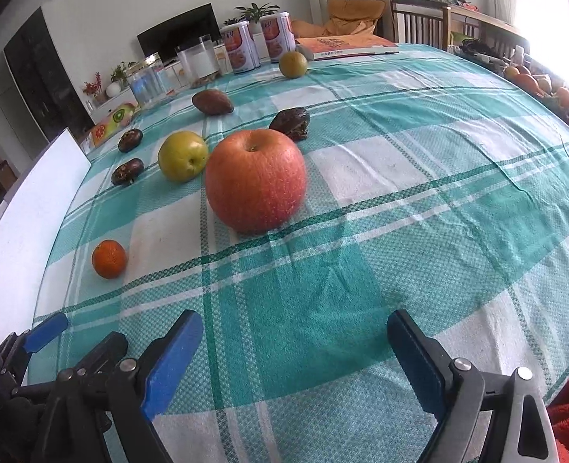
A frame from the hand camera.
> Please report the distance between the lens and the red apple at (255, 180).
roughly 134 millimeters
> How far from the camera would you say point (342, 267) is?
roughly 138 millimeters
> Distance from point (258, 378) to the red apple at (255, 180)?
roughly 104 millimeters
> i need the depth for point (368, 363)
roughly 102 millimeters
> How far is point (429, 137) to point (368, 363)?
roughly 210 millimeters
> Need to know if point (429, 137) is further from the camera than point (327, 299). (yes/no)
yes
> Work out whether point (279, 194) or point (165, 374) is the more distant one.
point (279, 194)
